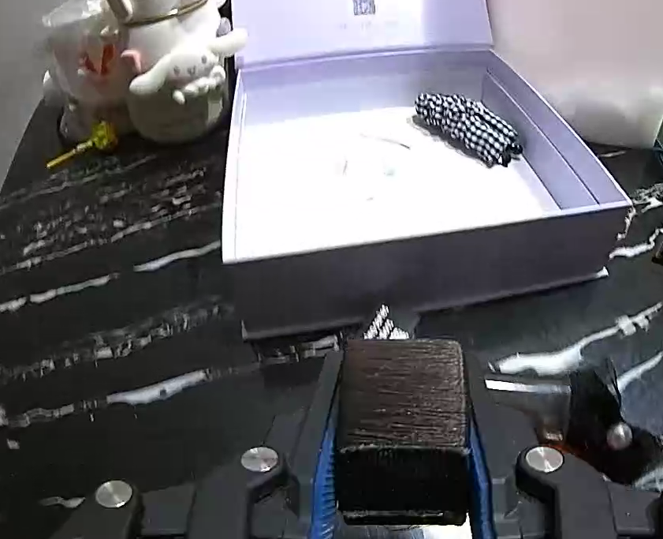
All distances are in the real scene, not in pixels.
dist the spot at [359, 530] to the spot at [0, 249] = 34.3 centimeters
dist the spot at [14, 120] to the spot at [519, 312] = 67.3 centimeters
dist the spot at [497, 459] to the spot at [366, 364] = 3.5 centimeters
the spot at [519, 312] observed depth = 25.8 centimeters
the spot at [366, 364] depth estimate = 10.2 centimeters
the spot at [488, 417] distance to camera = 9.1 centimeters
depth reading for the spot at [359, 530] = 18.8 centimeters
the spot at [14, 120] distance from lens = 55.4 centimeters
